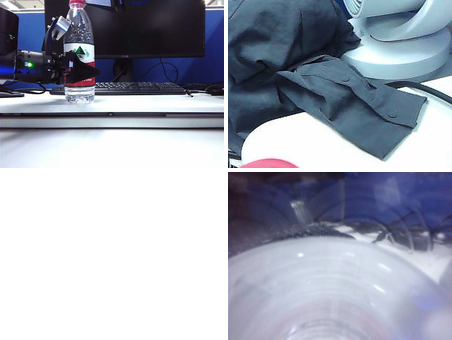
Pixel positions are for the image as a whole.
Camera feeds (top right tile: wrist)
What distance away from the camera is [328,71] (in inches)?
18.35

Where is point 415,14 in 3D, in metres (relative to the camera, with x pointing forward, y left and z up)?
(0.557, -0.119, 0.112)

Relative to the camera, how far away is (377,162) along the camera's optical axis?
1.302 ft

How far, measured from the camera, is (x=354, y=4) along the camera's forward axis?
1.749 ft

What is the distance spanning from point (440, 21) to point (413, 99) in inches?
5.38

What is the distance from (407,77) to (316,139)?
204mm

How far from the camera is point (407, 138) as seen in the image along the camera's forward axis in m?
0.422

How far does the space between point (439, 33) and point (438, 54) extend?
0.169ft

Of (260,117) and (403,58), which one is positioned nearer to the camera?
(260,117)

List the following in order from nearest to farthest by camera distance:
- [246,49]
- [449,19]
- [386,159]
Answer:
1. [386,159]
2. [246,49]
3. [449,19]

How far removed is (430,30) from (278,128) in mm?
278

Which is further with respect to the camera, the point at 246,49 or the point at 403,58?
the point at 403,58

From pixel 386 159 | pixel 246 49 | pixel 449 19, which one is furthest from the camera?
pixel 449 19

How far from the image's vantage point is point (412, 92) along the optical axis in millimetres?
484

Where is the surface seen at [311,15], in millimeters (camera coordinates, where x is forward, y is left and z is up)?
(491, 42, 101)

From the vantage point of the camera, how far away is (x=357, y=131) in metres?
0.422

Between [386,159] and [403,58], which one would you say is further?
[403,58]

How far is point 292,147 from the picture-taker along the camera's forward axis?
42.0 cm

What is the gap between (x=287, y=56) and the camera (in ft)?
1.556

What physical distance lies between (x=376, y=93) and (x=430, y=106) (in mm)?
70

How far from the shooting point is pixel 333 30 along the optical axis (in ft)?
1.752

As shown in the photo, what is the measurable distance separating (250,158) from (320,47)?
20.3cm

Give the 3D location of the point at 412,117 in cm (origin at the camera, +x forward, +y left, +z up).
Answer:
(43.8, -8.8, -4.0)
